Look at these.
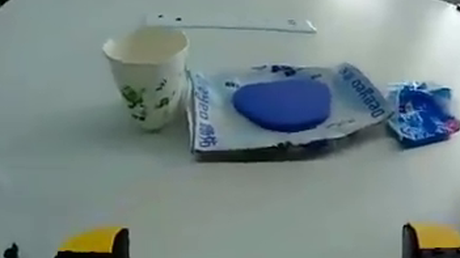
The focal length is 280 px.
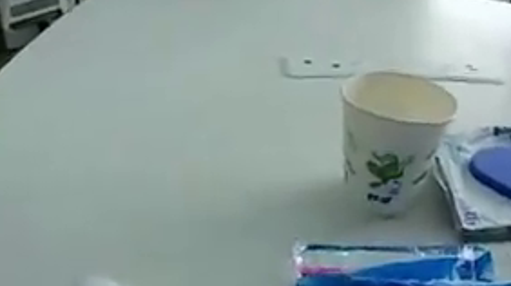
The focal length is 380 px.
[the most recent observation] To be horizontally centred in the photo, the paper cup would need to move left.
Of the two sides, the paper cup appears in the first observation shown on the left.
